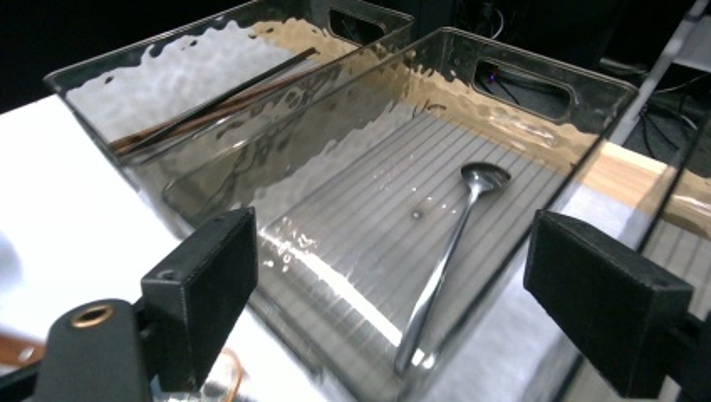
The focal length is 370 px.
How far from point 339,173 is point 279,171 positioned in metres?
0.065

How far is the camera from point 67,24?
65.8 cm

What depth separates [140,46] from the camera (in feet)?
1.009

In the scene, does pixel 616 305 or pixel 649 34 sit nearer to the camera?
pixel 616 305

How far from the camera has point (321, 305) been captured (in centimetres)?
22.2

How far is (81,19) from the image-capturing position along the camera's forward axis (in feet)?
2.186

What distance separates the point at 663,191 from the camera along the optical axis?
182mm

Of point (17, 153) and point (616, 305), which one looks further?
point (17, 153)

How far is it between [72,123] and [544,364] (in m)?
0.453

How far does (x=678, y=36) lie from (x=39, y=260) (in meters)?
1.572

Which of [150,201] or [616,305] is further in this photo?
[150,201]

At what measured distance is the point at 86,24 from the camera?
0.675 meters

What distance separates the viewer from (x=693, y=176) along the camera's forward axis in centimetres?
24.3

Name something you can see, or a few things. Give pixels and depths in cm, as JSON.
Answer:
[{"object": "spoon", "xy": [450, 258], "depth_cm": 23.8}]

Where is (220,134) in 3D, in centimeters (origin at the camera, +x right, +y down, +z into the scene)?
(-8.4, -4.2, 22.8)

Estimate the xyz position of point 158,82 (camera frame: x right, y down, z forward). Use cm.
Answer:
(-18.1, -10.9, 33.3)

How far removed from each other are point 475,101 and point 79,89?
1.080 ft

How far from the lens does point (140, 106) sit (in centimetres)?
33.1
